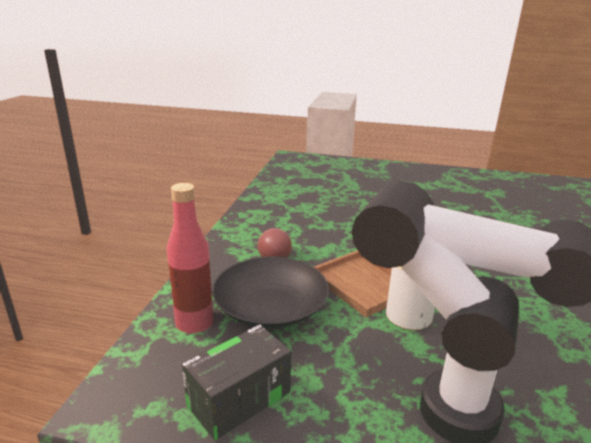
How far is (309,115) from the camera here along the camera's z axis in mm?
2549

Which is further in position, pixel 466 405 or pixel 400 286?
pixel 400 286

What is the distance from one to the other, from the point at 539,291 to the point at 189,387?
0.425m

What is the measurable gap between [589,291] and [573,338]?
0.894ft

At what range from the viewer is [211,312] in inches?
28.77

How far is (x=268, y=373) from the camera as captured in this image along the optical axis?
0.569 metres

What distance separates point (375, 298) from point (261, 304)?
19.7 cm

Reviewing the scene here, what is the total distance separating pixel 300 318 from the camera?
69.2cm

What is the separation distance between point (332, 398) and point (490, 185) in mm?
918

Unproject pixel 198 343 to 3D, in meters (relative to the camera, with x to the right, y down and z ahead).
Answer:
(-0.146, 0.183, 0.697)

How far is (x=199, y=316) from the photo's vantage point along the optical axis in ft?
2.322

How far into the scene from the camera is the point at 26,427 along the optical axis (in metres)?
1.469

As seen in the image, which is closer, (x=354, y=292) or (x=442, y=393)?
(x=442, y=393)

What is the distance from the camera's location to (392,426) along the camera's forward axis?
571mm

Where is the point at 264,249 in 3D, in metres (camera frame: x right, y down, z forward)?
(-0.058, 0.053, 0.876)

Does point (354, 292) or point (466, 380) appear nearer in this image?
point (466, 380)

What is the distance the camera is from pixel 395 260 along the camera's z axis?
19.57 inches

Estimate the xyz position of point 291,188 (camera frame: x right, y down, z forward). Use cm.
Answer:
(-1.1, -8.8, 125.2)

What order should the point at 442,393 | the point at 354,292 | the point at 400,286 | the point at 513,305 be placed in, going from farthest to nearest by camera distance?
the point at 354,292 > the point at 400,286 > the point at 442,393 > the point at 513,305

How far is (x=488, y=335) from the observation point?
483 mm

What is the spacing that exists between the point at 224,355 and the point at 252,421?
0.288ft

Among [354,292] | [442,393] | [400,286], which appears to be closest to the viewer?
[442,393]

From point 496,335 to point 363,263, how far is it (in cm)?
43.8
